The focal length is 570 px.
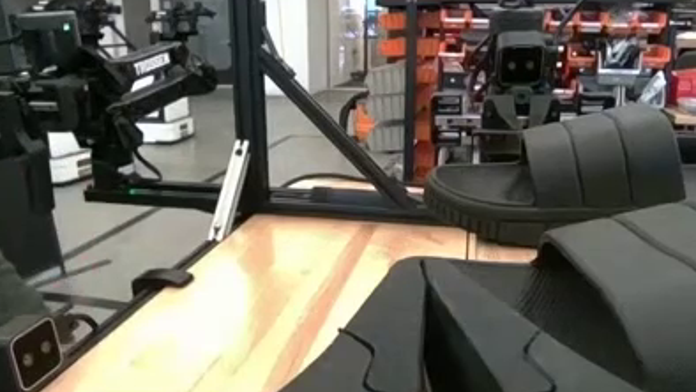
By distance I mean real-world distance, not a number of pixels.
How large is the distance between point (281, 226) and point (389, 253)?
0.172 m

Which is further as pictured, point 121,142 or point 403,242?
point 121,142

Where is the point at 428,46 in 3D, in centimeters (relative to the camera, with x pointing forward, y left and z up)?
(242.1, -34.7, 64.2)

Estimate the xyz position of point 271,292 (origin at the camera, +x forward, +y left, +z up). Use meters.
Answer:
(0.588, 0.078, -0.099)

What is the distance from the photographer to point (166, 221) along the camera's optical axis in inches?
125.73

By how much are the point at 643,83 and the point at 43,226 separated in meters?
2.539

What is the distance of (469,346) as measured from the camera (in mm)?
71

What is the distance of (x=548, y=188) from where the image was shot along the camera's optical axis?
0.295 m

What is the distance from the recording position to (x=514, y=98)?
555mm

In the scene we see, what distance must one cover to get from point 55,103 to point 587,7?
1.877m

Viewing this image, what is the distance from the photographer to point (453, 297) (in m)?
0.085

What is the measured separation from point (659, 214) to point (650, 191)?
0.106 m

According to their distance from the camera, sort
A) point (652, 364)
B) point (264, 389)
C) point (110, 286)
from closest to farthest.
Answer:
point (652, 364)
point (264, 389)
point (110, 286)

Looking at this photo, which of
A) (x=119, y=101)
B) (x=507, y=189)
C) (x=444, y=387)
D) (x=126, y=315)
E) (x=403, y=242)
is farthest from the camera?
(x=119, y=101)

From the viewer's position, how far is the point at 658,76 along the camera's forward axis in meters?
2.029

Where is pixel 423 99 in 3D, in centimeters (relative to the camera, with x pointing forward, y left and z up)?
(251.0, -33.6, 42.8)

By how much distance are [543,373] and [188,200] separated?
849 mm

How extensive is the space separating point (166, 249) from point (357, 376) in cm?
288.6

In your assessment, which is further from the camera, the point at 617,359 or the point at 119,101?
the point at 119,101

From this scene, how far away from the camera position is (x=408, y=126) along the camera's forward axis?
2556mm

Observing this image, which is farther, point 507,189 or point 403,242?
point 403,242

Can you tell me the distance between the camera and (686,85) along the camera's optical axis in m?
2.113

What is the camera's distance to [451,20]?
2223 mm
